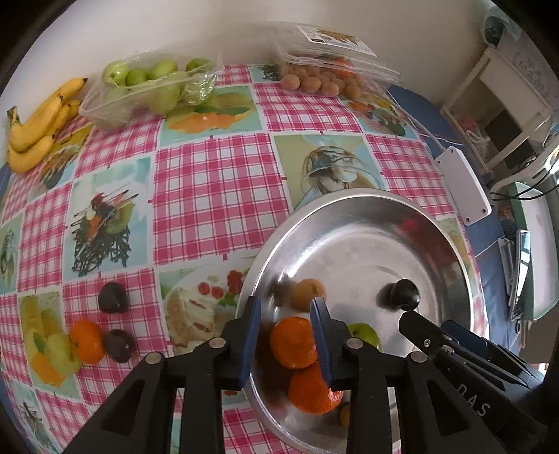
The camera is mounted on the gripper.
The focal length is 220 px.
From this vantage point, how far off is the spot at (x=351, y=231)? 18.1cm
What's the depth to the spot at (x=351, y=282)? 17.3cm
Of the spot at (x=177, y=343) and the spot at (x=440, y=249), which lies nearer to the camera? the spot at (x=177, y=343)
